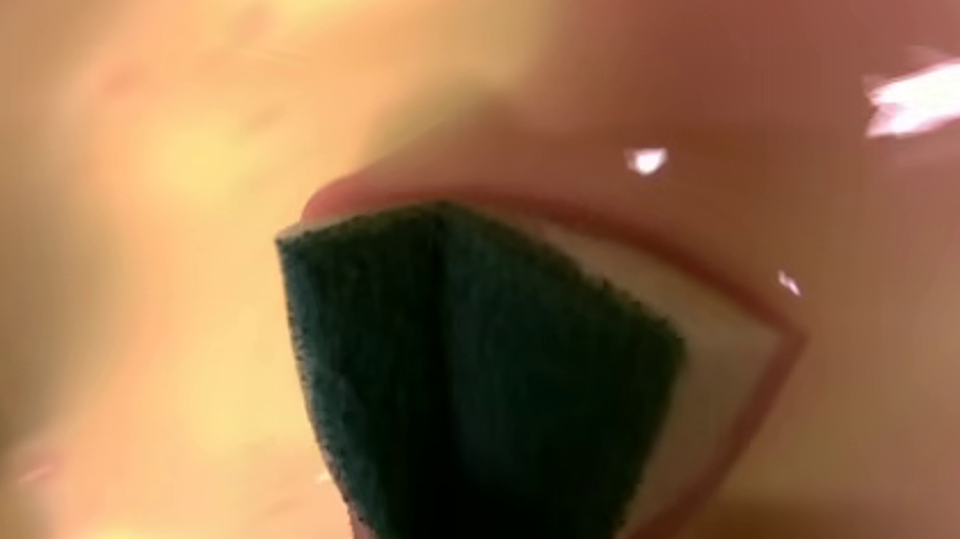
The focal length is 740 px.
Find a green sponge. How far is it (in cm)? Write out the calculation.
Pixel: (490, 368)
Edge pixels: (336, 476), (684, 356)
Size in pixels = √((684 - 336)² + (476 - 356)²) = 368 px
True size ≈ 4.5 cm
Distance = focal length × true size / size in pixels = 740 × 4.5 / 368 = 9.0 cm
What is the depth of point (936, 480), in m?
0.086
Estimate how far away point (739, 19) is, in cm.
8.2
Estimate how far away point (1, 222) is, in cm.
11.5
